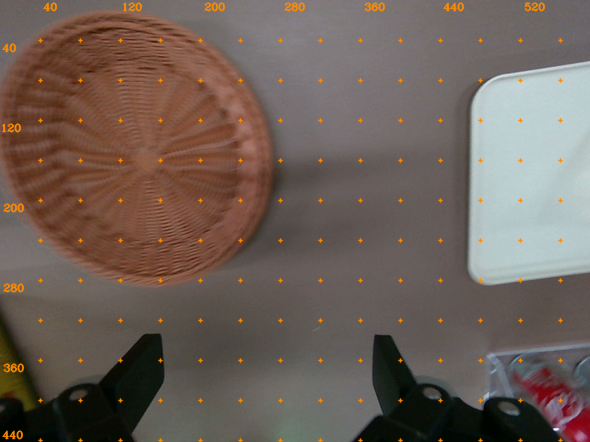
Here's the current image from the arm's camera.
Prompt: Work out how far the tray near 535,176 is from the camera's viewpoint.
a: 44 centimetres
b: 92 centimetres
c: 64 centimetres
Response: a: 44 centimetres

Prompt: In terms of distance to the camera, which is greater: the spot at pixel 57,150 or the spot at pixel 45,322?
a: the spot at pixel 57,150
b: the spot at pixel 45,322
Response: b: the spot at pixel 45,322

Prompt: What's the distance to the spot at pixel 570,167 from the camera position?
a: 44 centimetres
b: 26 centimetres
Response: a: 44 centimetres

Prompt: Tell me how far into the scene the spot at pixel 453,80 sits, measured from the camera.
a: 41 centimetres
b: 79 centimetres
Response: a: 41 centimetres

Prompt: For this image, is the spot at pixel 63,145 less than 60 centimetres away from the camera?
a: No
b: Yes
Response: b: Yes

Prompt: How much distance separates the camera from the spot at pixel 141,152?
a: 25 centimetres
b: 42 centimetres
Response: b: 42 centimetres

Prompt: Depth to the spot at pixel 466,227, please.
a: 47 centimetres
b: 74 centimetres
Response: a: 47 centimetres

